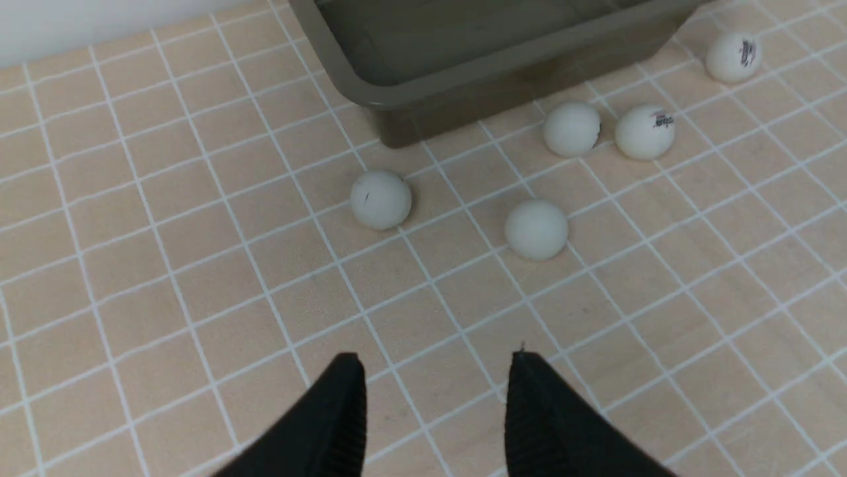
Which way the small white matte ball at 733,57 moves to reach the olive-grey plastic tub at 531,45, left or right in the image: left.
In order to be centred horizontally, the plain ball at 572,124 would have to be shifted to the left.
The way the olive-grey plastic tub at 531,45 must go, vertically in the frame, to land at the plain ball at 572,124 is down.
